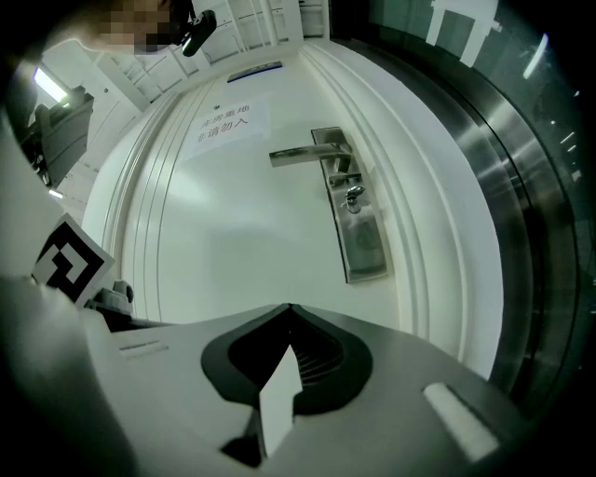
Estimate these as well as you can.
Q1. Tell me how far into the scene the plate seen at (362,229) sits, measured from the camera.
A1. About 215 mm.

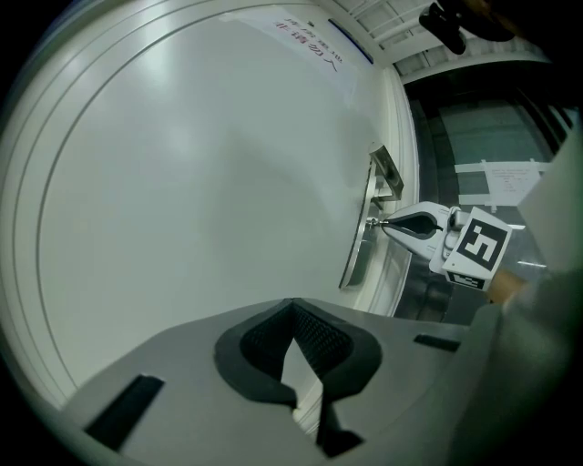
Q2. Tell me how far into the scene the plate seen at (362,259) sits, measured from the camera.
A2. About 246 mm.

